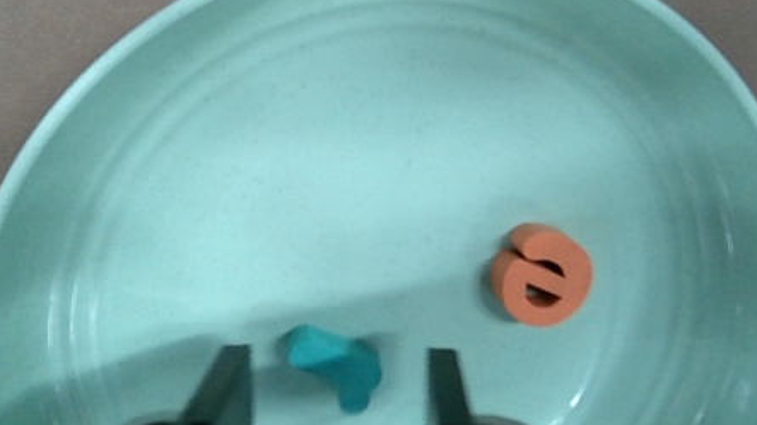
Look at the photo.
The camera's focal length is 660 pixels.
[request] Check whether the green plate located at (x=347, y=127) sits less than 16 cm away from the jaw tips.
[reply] Yes.
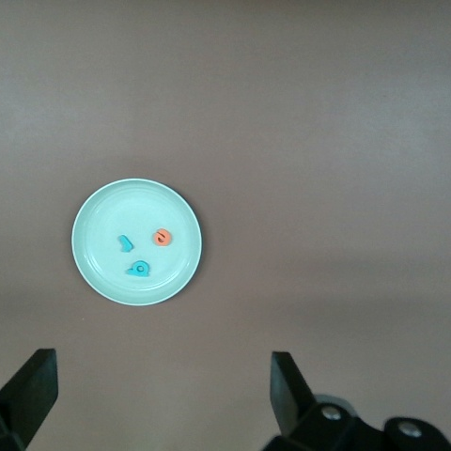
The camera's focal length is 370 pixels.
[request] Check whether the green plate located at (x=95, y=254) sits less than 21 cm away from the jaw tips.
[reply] No.
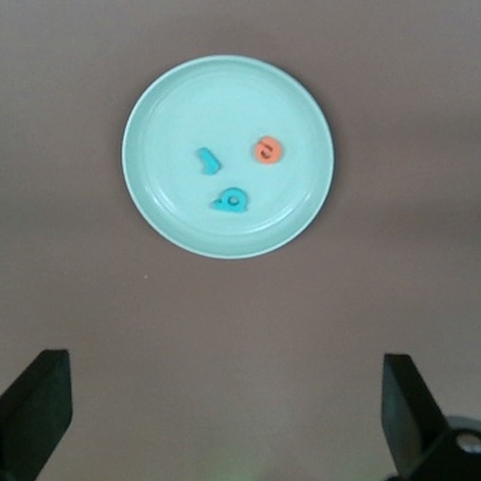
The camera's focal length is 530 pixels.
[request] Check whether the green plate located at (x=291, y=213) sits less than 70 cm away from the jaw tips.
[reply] Yes.
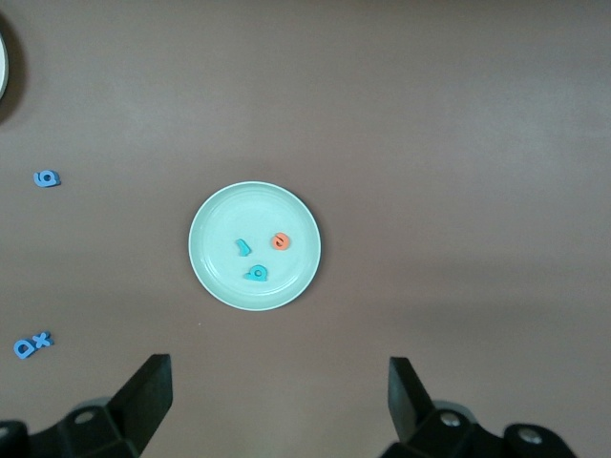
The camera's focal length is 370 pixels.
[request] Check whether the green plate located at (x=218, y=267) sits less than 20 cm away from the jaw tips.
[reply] No.
